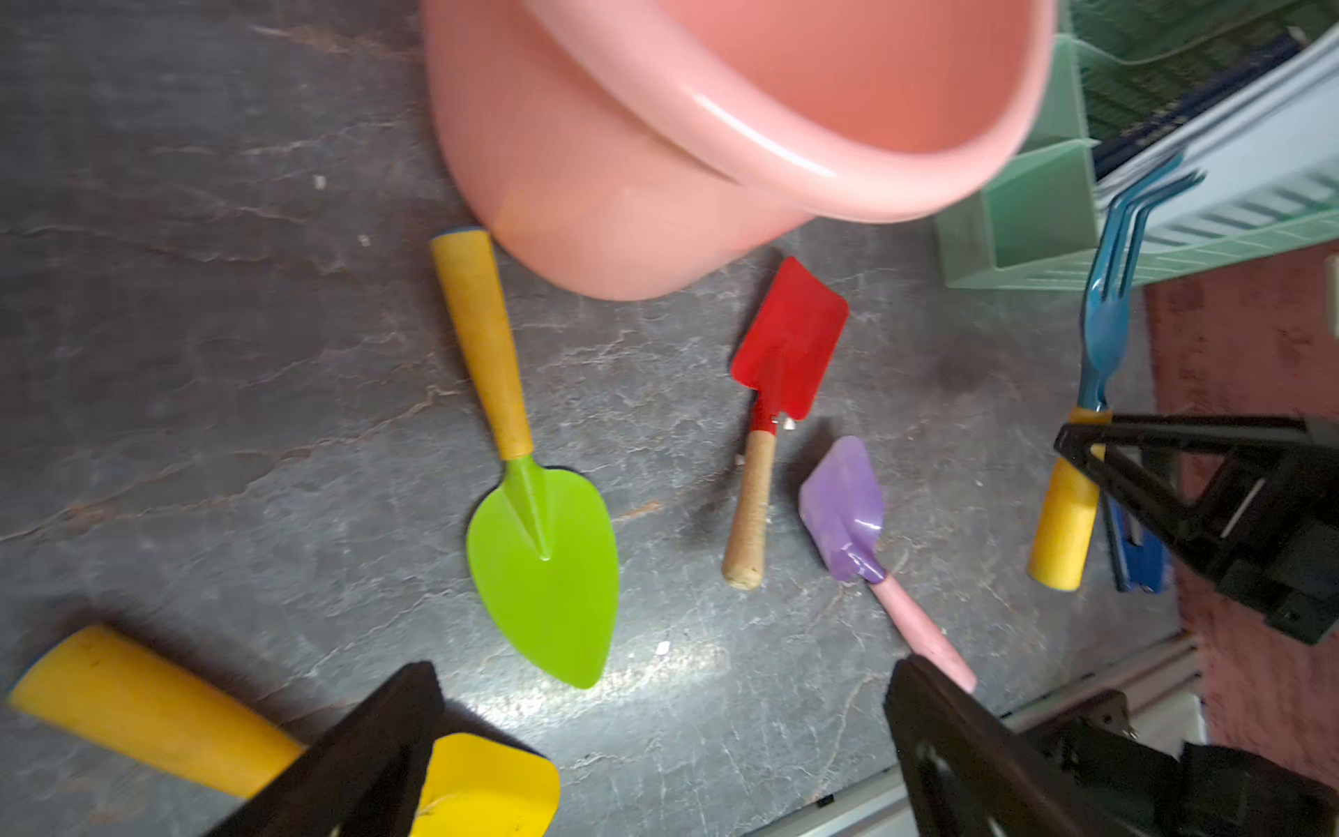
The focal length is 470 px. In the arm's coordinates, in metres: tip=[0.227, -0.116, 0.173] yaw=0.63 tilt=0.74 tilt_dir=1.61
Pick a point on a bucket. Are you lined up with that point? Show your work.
Bucket: pixel (788, 123)
Spot straight below the gripper: (521, 559)
Offset right in the picture: about 0.019 m
Offset up in the picture: about 0.107 m
Picture right, in the arm's axes = (cos(yaw), sin(yaw)) = (cos(0.63), sin(0.63)) = (0.808, 0.589)
Picture up, in the arm's axes = (-sin(yaw), cos(yaw)) = (-0.589, 0.808)
Move = offset right * picture right + offset up * picture up = 0.019 * (0.808, 0.589) + 0.107 * (-0.589, 0.808) = (-0.048, 0.098) m
Target = tip + move = (0.227, -0.116) + (-0.048, 0.098) = (0.179, -0.018) m
Length of the move = sqrt((-0.048)^2 + 0.098^2) = 0.109 m
Lined up (within 0.02 m)? 0.109 >= 0.02, so no
